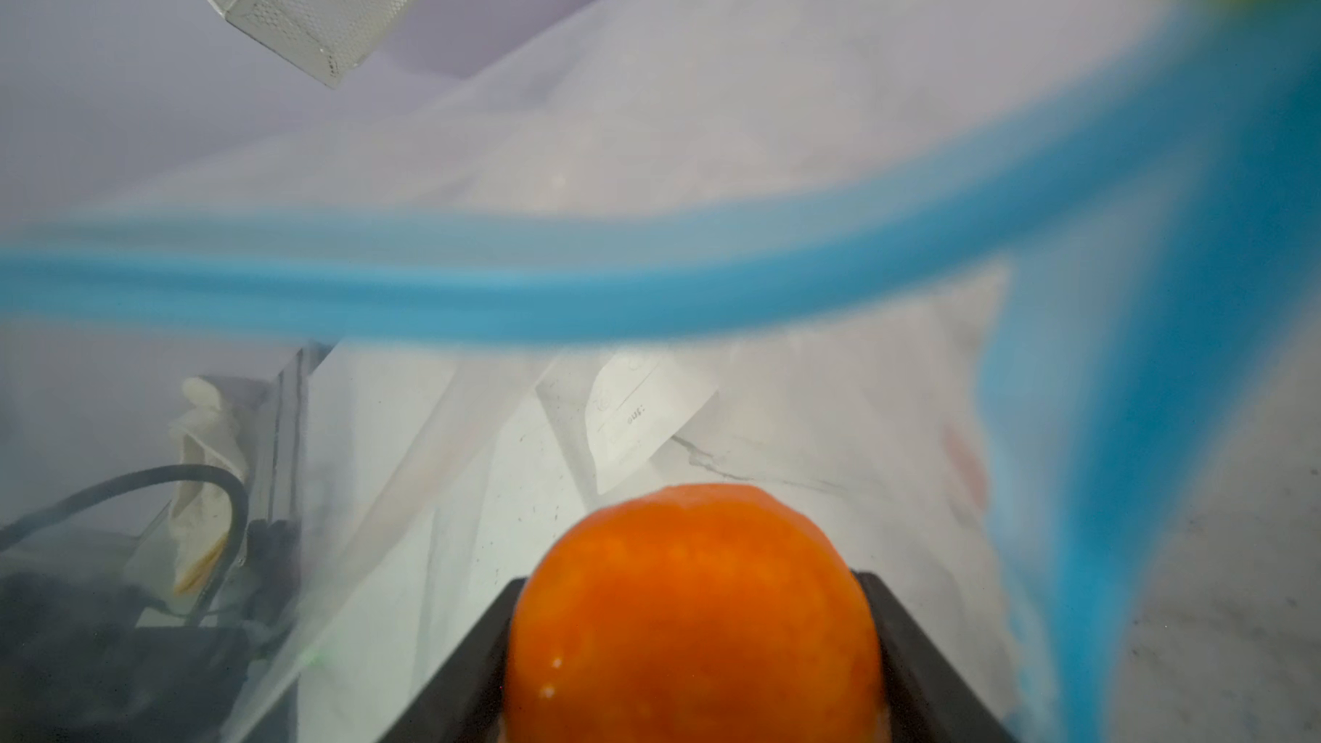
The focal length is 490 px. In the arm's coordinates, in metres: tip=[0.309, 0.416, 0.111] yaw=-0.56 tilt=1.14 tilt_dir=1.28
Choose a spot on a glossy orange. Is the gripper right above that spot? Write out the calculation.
Glossy orange: at (694, 648)
Spot straight below the gripper: (683, 600)
Error right in the image ≈ 0.018 m
Error up in the image ≈ -0.009 m
Image right, in the arm's axes = (cos(yaw), sin(yaw)) = (cos(-0.56), sin(-0.56)) = (0.847, -0.531)
Image up, in the arm's axes = (-sin(yaw), cos(yaw)) = (0.531, 0.847)
Move = error right · image right + error up · image up = 0.018 · (0.847, -0.531) + (-0.009) · (0.531, 0.847) = (0.010, -0.017) m
Goal = tip + move = (0.309, 0.416) + (0.010, -0.017) = (0.319, 0.399) m
Length of the move = √(0.010² + (-0.017)²) = 0.01972 m
Lined up (within 0.02 m)? 0.01972 < 0.02, so yes
